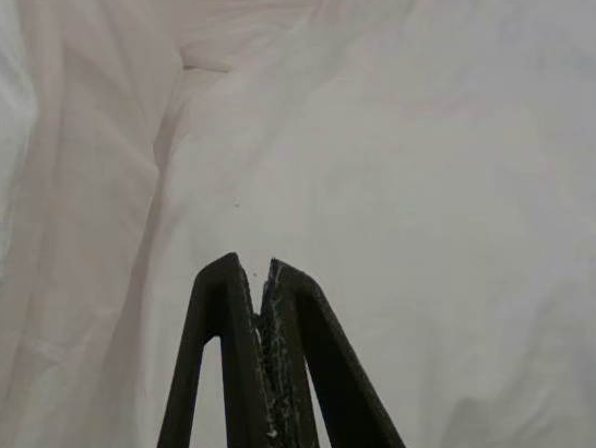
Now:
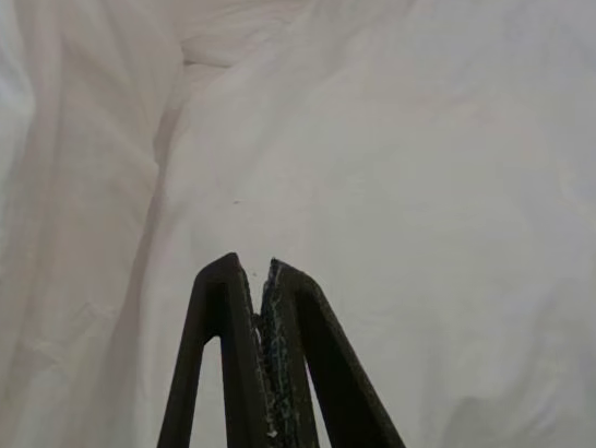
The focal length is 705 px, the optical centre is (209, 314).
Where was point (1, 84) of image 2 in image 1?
[4, 88]
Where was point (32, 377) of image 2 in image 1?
[33, 378]
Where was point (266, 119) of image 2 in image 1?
[266, 123]
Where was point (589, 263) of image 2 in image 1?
[585, 266]
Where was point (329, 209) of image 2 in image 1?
[327, 212]
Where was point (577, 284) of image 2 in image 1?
[574, 287]
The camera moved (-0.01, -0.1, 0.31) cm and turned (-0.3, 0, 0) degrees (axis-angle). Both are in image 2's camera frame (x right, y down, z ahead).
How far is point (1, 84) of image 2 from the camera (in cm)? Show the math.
Match in image 1: (4, 88)
Lens distortion: small
With the camera's turn undone = (4, 88) rotated by (0.3, 0, 0) degrees = (4, 84)
Shift in x = 4 - 1 = 3 px, too small to triangulate
Estimated depth: about 24.5 cm
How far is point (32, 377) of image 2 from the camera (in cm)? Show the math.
Match in image 1: (33, 378)
Lens distortion: small
With the camera's turn undone = (33, 378) rotated by (0.3, 0, 0) degrees = (33, 374)
Shift in y = 374 - 377 = -3 px, too small to triangulate
Estimated depth: about 28.3 cm
